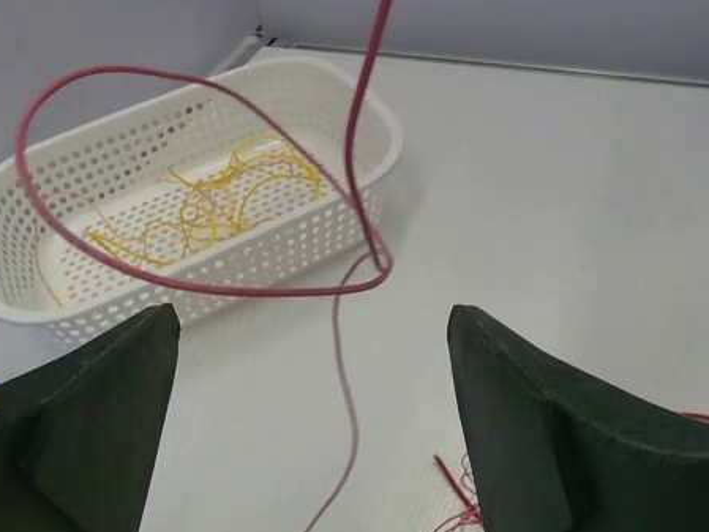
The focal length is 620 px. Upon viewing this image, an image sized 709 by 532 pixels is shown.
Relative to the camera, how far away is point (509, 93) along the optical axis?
682 mm

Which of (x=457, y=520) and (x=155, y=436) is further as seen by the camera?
(x=457, y=520)

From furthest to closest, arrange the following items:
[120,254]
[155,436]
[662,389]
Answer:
1. [120,254]
2. [662,389]
3. [155,436]

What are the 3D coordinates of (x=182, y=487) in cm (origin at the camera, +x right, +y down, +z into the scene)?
(-11.5, 14.7, 41.2)

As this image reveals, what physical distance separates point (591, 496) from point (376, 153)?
49.9 cm

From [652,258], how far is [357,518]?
1.018ft

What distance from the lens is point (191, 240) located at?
568 mm

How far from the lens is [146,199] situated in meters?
0.616

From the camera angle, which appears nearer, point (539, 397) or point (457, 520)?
point (539, 397)

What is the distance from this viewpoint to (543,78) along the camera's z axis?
0.697m

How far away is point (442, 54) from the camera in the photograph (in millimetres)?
808

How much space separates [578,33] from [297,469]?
1.955 ft

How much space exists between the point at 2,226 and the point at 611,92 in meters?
0.618

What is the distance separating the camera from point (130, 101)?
0.689m

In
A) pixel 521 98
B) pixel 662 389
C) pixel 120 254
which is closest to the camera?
pixel 662 389

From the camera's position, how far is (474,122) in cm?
65.2

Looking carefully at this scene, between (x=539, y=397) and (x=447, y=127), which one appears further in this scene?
(x=447, y=127)

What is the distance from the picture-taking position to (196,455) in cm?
42.6

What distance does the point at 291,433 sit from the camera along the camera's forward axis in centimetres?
43.0

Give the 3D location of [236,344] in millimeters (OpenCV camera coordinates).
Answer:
(-93, 62, 486)

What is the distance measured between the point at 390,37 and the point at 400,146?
389 millimetres

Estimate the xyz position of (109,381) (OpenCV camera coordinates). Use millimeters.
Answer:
(-41, 19, 103)

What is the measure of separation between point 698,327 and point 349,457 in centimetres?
26.8
